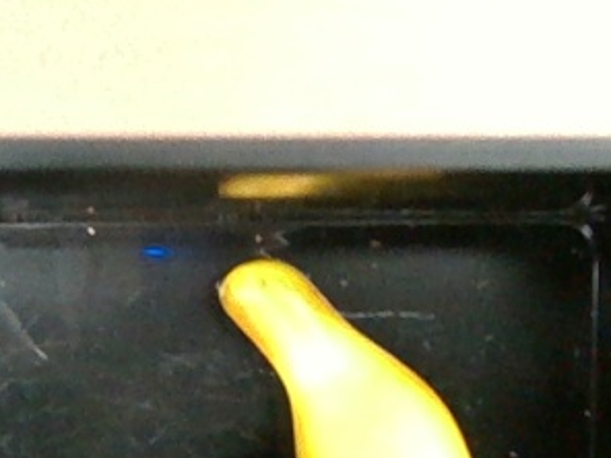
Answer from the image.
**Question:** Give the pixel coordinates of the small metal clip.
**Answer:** I can't see the small metal clip here.

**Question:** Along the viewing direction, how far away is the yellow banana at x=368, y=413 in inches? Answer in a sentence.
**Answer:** The photo places the yellow banana at x=368, y=413 at a depth of 6.2 in.

